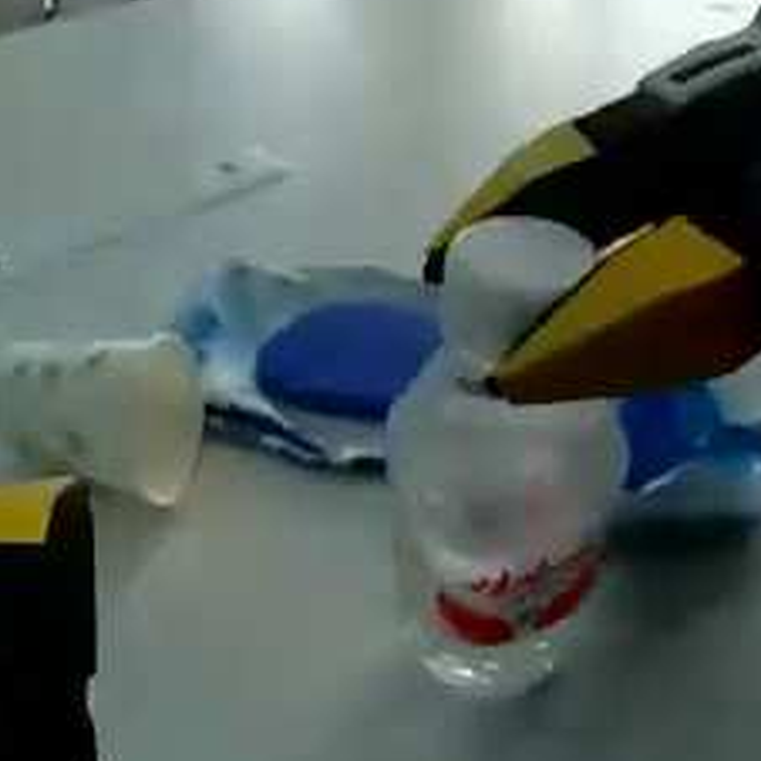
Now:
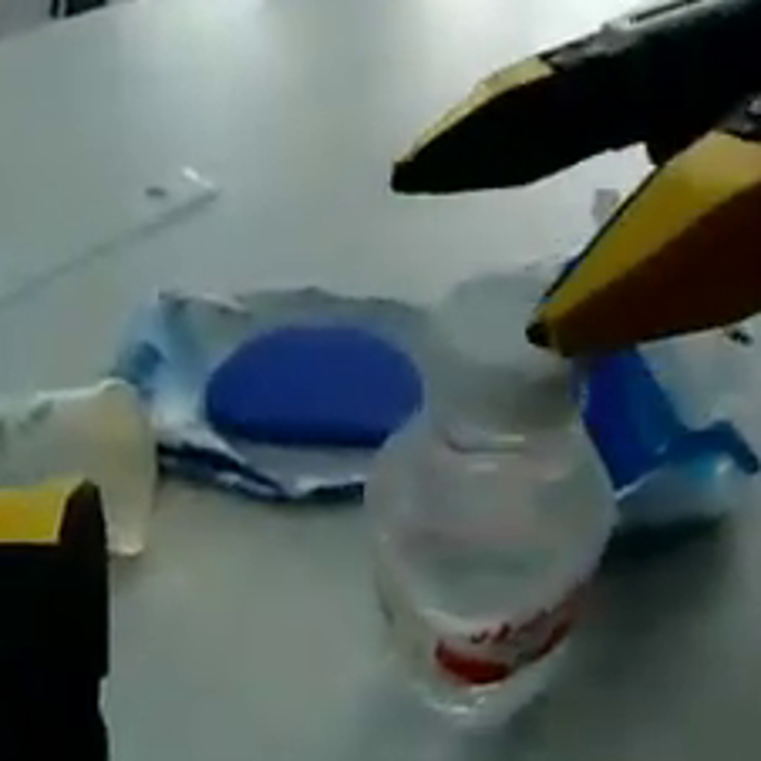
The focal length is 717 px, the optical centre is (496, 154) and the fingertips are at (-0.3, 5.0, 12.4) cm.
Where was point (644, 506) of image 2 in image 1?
[676, 498]
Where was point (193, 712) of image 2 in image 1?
[211, 665]
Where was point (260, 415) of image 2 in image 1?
[310, 385]
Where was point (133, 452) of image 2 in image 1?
[180, 410]
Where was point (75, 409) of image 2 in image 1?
[130, 359]
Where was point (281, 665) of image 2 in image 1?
[304, 625]
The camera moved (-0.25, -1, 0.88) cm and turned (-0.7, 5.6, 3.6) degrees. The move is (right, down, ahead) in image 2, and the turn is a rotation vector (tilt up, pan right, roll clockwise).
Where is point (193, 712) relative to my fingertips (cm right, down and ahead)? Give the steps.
Match in image 1: (211, 665)
Lens distortion: too large to triangulate
Depth by eye ≈ 18.2 cm
Right of the camera ≈ -10.9 cm
Down from the camera ≈ 20.1 cm
From the fingertips = (right, down, depth) − fingertips = (-10.9, 20.1, 18.2) − (-0.3, 5.0, 12.4) = (-10.6, 15.1, 5.8) cm
Is that point where the fingertips would close? no
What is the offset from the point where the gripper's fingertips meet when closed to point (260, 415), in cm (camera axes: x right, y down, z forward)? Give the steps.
Match in image 1: (310, 385)
Lens distortion: too large to triangulate
Depth by eye ≈ 30.0 cm
Right of the camera ≈ -10.8 cm
Down from the camera ≈ 12.0 cm
From the fingertips = (right, down, depth) − fingertips = (-10.8, 12.0, 30.0) − (-0.3, 5.0, 12.4) = (-10.5, 7.0, 17.6) cm
Is that point where the fingertips would close? no
